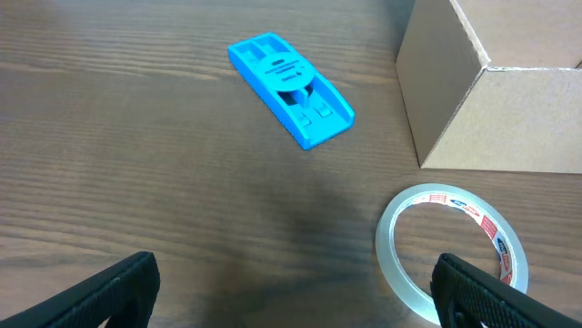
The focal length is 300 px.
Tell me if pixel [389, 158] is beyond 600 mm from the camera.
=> No.
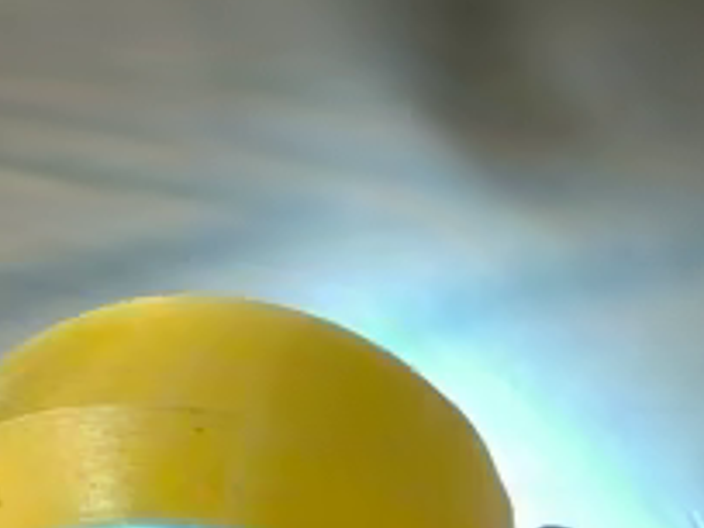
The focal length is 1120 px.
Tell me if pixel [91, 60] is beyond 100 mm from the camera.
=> Yes.
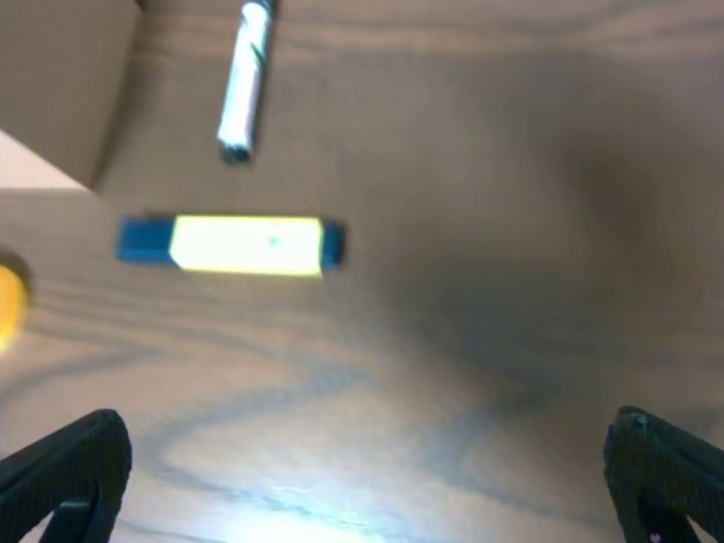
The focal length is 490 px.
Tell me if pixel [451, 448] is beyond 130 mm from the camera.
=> Yes.
